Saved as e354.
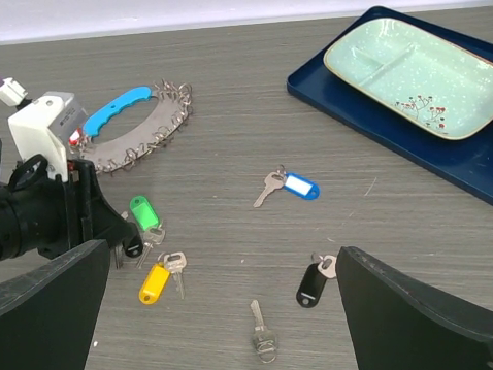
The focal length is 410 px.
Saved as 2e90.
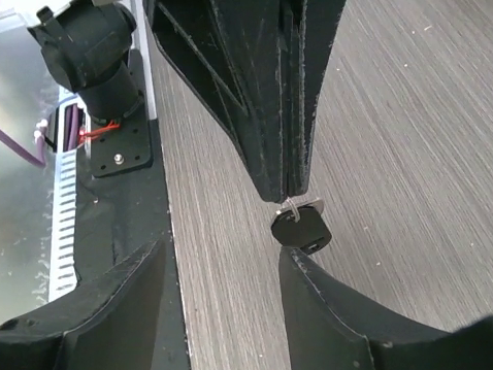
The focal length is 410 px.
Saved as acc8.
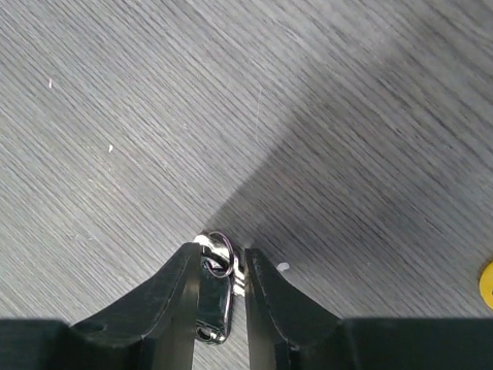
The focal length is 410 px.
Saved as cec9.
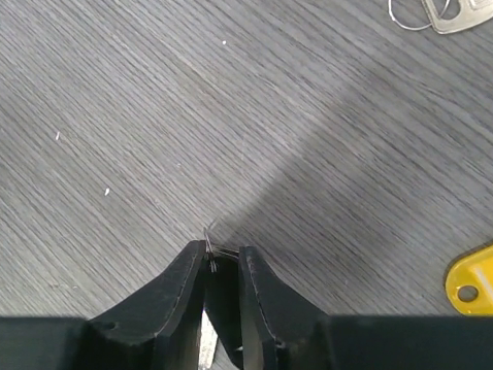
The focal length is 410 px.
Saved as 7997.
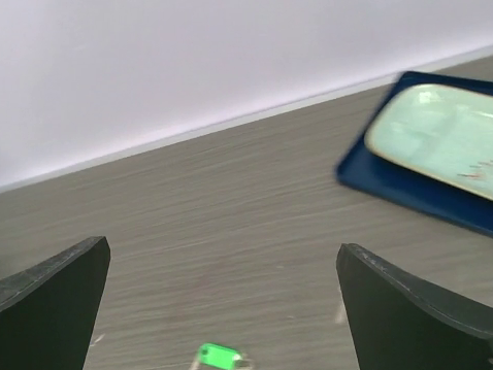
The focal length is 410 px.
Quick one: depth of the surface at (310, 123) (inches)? 24.3 in from the camera.
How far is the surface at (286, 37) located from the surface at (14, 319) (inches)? 22.0 in or so.
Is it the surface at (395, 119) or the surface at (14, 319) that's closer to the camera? Pretty sure it's the surface at (14, 319).
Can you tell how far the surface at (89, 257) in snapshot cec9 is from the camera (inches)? 6.9 in or so.
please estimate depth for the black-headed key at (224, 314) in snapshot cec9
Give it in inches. Looks like 6.1 in.
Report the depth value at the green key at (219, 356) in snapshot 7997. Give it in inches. Maybe 17.1 in.
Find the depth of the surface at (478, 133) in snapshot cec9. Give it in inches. I'd say 5.1 in.
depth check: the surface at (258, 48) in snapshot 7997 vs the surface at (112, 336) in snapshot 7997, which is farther The surface at (258, 48) in snapshot 7997.
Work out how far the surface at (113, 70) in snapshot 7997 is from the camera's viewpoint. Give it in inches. That's 24.1 in.
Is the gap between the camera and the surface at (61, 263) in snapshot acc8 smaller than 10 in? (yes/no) yes
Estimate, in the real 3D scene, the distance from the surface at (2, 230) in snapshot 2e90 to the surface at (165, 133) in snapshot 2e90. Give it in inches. roughly 8.1 in
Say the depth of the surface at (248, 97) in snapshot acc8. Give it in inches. Depth: 5.0 in.
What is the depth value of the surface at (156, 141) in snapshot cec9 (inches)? Maybe 6.4 in.
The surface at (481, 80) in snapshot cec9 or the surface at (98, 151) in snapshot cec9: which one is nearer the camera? The surface at (481, 80) in snapshot cec9, I think.
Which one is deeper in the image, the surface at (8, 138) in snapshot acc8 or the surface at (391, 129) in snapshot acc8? The surface at (8, 138) in snapshot acc8 sits farther back.
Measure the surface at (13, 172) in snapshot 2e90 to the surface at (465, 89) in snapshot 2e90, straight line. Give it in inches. Just about 20.0 in.
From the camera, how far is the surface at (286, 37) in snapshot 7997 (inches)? The depth is 22.8 in.
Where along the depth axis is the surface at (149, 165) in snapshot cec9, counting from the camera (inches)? The depth is 6.4 in.
